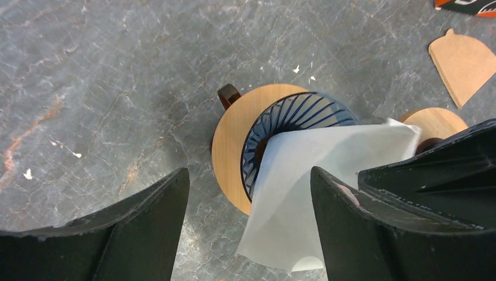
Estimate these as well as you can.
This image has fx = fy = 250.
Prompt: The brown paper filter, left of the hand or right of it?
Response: right

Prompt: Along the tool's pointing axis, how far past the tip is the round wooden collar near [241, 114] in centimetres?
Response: 7 cm

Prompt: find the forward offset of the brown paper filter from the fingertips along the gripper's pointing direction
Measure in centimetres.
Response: 27 cm

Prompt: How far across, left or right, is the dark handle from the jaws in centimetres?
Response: left 2 cm

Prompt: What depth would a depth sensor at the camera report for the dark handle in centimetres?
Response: 23 cm

